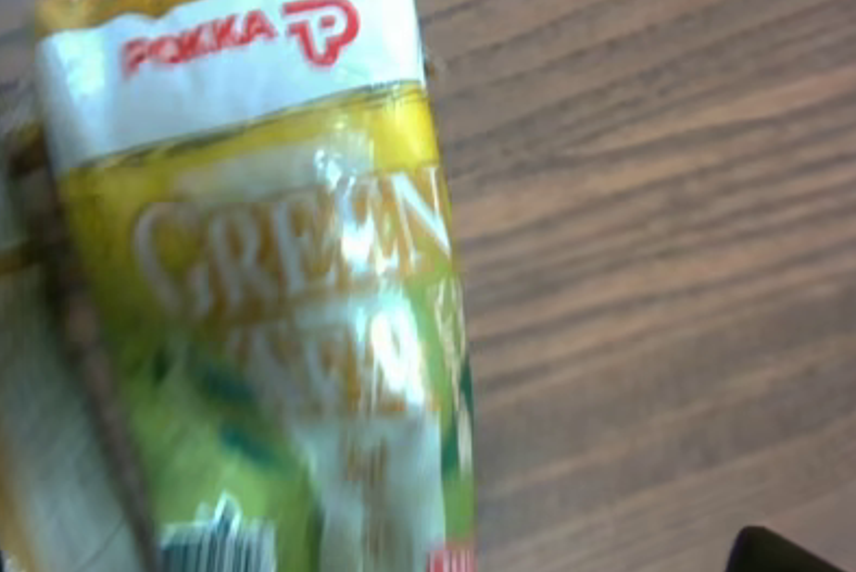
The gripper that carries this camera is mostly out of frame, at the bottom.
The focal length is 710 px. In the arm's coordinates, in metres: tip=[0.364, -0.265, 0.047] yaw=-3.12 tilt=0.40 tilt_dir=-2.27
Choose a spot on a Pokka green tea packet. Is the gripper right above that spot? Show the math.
Pokka green tea packet: pixel (283, 316)
Going straight down, the gripper lands at: (335, 553)
Error right in the image ~ -0.007 m
Error up in the image ~ 0.034 m
Image right, in the arm's axes = (cos(yaw), sin(yaw)) = (cos(-3.12), sin(-3.12)) = (-1.000, -0.022)
Image up, in the arm's axes = (-sin(yaw), cos(yaw)) = (0.022, -1.000)
Move = error right * image right + error up * image up = -0.007 * (-1.000, -0.022) + 0.034 * (0.022, -1.000) = (0.008, -0.034) m
Target = tip + move = (0.364, -0.265) + (0.008, -0.034) = (0.372, -0.299) m
Length of the move = sqrt(0.008**2 + (-0.034)**2) = 0.035 m
Lined up (within 0.02 m)? 0.035 >= 0.02, so no
